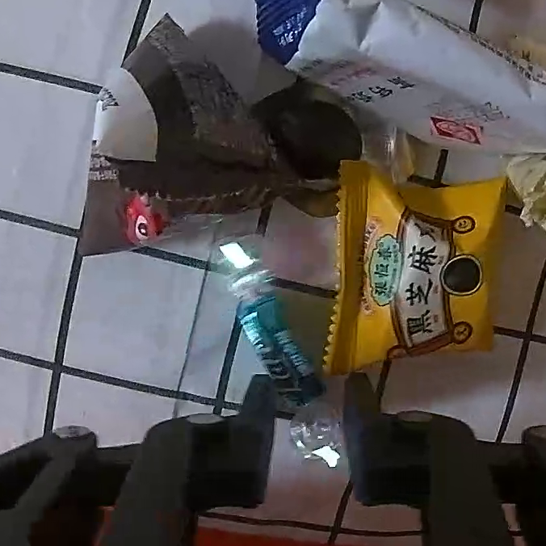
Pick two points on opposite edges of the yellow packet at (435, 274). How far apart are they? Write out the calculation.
Real size: about 4.1 cm
Endpoints: (339, 266), (492, 279)
Apparent size = sqrt((492 - 339)^2 + (279 - 266)^2) = 154 px
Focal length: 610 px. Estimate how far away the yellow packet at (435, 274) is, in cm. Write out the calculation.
Depth = focal length * real size / apparent size = 610 * 4.1 / 154 = 16.2 cm
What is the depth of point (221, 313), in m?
0.164
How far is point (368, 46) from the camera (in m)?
0.105
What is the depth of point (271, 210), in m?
0.164
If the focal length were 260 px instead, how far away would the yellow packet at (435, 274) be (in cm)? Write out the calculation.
Depth = focal length * real size / apparent size = 260 * 4.1 / 154 = 6.9 cm
